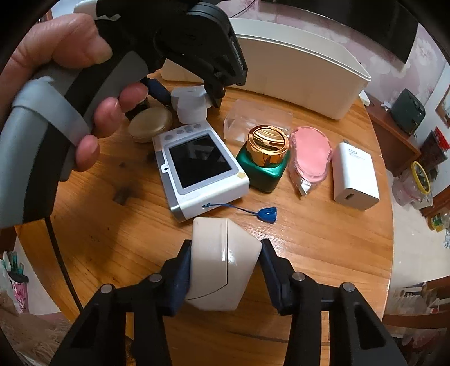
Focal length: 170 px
I'd like to know the width of the cream angular plastic case seen at x=222, y=265. [inches] Answer: 1.5
Say which is more distant from the camera: the white charger block seen at x=354, y=177 or the cream angular plastic case seen at x=222, y=265. Answer: white charger block
